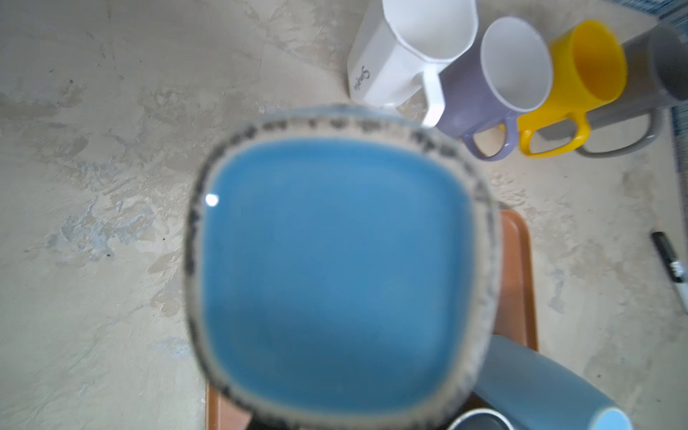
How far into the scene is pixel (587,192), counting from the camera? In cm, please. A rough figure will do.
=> ~36 cm
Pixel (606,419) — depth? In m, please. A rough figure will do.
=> ~0.19 m
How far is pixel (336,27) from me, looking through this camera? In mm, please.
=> ~282 mm
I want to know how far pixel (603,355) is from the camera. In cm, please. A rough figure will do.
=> ~35 cm
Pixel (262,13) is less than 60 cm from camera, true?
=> yes
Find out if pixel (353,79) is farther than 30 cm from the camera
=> no
